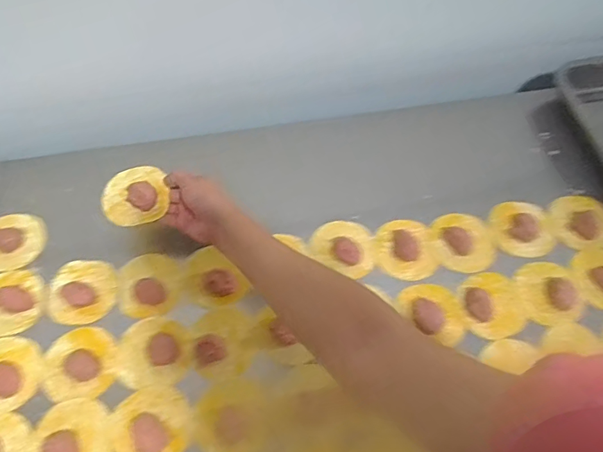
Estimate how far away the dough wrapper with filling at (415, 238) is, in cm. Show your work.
Endpoints: (377, 259), (437, 260)
True size ≈ 7.9 cm
Apparent size = sqrt((437 - 377)^2 + (260 - 259)^2) = 60 px
Focal length ≈ 460 px
Distance from the camera = focal length * true size / apparent size = 460 * 7.9 / 60 = 60.6 cm
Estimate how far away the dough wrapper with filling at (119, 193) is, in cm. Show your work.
Endpoints: (101, 196), (170, 196)
True size ≈ 8.4 cm
Apparent size = 170 - 101 = 69 px
Distance from the camera = focal length * true size / apparent size = 460 * 8.4 / 69 = 56.0 cm
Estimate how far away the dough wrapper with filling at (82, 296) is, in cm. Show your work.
Endpoints: (48, 292), (116, 292)
True size ≈ 8.4 cm
Apparent size = 116 - 48 = 68 px
Distance from the camera = focal length * true size / apparent size = 460 * 8.4 / 68 = 56.8 cm
